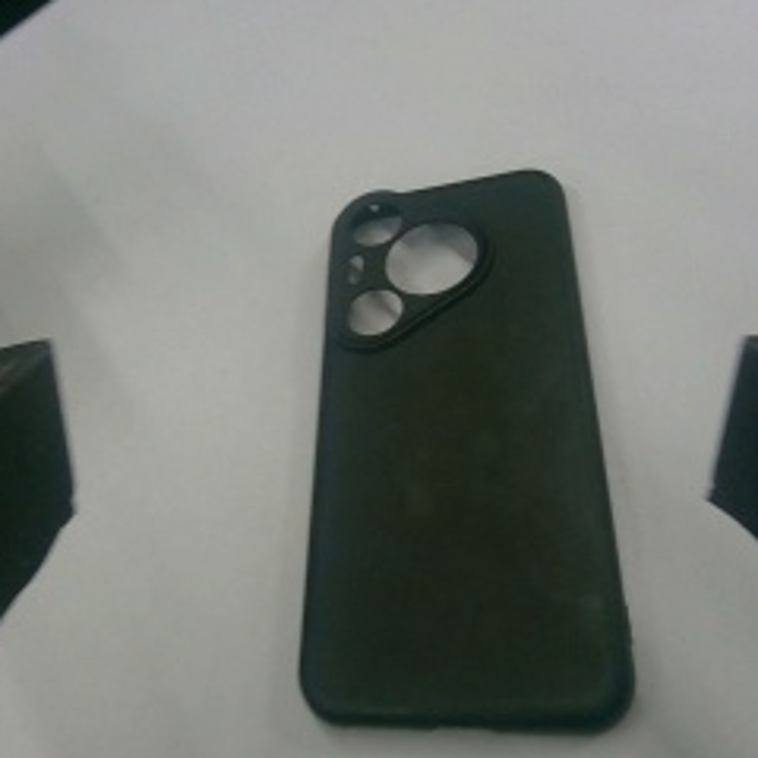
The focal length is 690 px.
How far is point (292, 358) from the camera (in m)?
0.226
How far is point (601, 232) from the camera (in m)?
0.214
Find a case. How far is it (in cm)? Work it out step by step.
Location: (465, 475)
Opposite edges: (317, 450), (601, 450)
Size in the image = 601 - 317 = 284 px
True size ≈ 7.6 cm
Distance = focal length × true size / size in the image = 690 × 7.6 / 284 = 18.5 cm
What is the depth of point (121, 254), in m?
0.280
